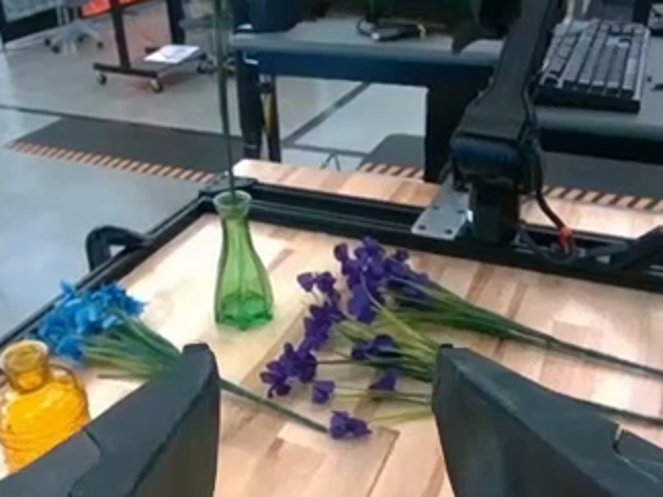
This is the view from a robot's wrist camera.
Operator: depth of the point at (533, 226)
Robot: About 77.8 cm
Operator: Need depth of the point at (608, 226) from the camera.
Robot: About 79.1 cm
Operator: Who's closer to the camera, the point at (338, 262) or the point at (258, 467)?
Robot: The point at (258, 467)
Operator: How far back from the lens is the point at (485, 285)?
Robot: About 71.1 cm
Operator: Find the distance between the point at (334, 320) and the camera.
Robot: About 62.3 cm
